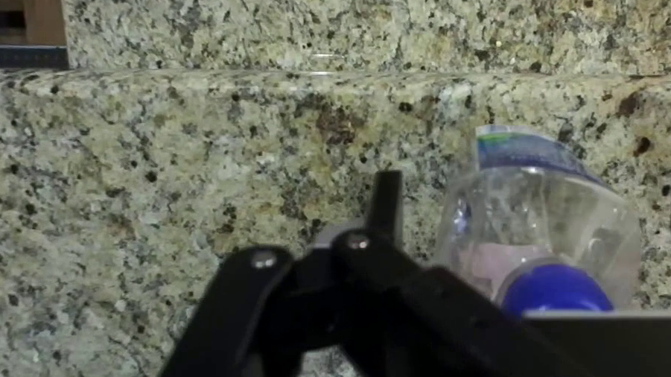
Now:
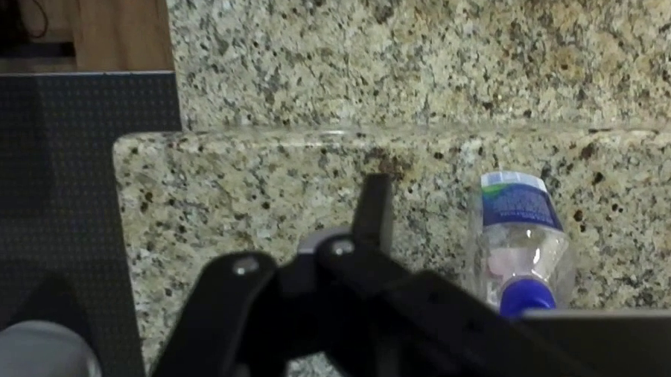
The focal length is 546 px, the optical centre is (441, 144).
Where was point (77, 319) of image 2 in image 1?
hidden
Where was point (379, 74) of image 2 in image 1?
[335, 9]
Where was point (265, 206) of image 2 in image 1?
[150, 177]
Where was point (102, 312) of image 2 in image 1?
hidden
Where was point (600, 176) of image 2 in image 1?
[647, 143]
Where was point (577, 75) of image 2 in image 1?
[605, 15]
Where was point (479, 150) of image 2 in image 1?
[467, 101]
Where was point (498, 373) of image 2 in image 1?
on the gripper
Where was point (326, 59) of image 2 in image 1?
out of view
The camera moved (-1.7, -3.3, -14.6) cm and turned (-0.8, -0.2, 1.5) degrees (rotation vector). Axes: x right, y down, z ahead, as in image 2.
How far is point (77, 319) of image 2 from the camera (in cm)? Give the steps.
In image 1: hidden, so can't triangulate
Depth ≈ 151.8 cm
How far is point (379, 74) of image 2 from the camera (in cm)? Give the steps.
In image 1: (335, 9)
Lens distortion: small
With the camera's turn undone = (335, 9) rotated by (0.8, 0.2, -1.5) degrees = (333, 4)
Parallax in y = 4 - 74 = -70 px
Pixels from centre = 4 - 144 = -140 px
Depth = (focal length * move down - pixels from centre * move ahead) / parallax = (546 * (-3.3) - (-140) * (-14.6)) / (-70) = (-1801.8 - 2044) / (-70) = -3845.8 / (-70) = 54.9 cm
